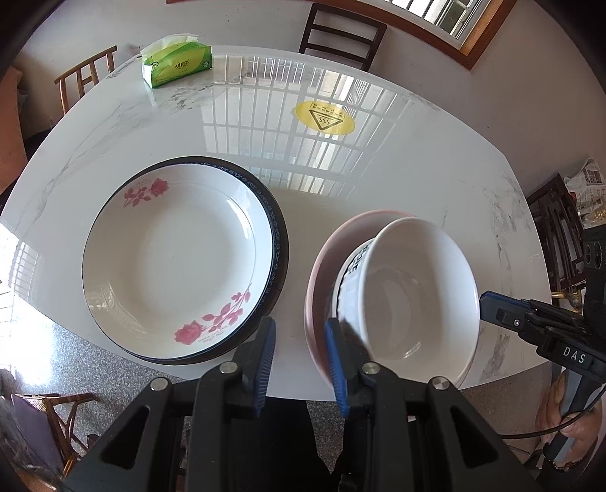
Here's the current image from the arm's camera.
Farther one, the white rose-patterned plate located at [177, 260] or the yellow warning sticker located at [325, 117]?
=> The yellow warning sticker
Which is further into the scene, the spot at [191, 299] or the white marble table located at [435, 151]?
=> The white marble table located at [435, 151]
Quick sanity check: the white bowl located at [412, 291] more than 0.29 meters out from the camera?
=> No
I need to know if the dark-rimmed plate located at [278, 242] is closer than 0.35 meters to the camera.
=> Yes
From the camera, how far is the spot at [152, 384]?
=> About 0.063 meters
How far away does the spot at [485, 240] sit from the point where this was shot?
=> About 0.302 meters
